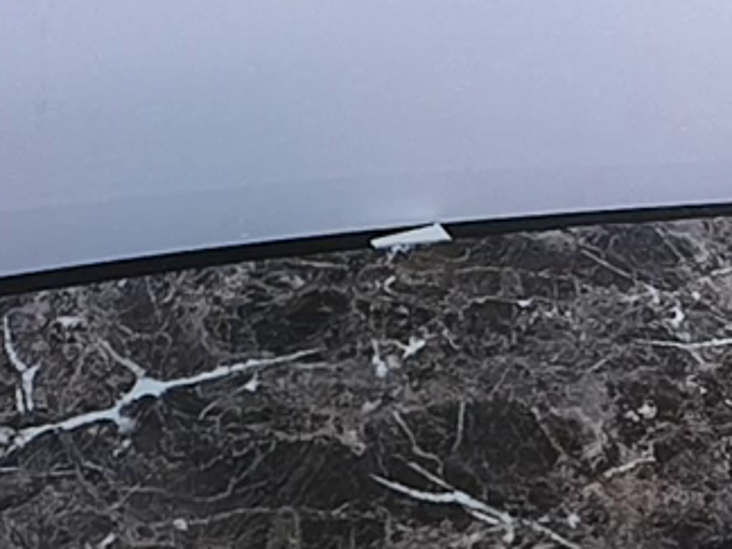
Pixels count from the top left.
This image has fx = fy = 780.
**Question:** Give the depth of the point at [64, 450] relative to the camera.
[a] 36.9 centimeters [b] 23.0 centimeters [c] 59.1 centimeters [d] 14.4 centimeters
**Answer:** [a] 36.9 centimeters

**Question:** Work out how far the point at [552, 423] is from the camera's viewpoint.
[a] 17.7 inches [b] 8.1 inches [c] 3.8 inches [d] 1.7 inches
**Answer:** [a] 17.7 inches

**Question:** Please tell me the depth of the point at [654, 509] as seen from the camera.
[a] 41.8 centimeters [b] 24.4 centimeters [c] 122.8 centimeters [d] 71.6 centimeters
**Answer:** [a] 41.8 centimeters

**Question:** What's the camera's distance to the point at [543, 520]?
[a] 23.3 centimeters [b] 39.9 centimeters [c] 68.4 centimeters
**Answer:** [b] 39.9 centimeters

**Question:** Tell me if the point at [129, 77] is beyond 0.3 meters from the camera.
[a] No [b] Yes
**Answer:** [b] Yes

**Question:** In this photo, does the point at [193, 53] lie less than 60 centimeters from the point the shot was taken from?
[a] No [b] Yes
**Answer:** [b] Yes

